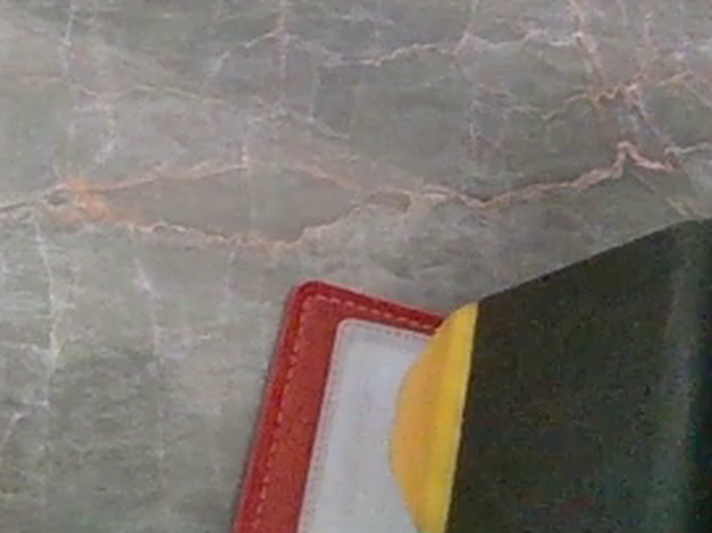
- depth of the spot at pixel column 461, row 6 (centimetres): 23.7
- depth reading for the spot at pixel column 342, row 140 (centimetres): 22.7
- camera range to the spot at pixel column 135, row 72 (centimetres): 21.7
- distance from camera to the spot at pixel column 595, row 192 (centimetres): 23.9
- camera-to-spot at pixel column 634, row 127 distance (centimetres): 24.3
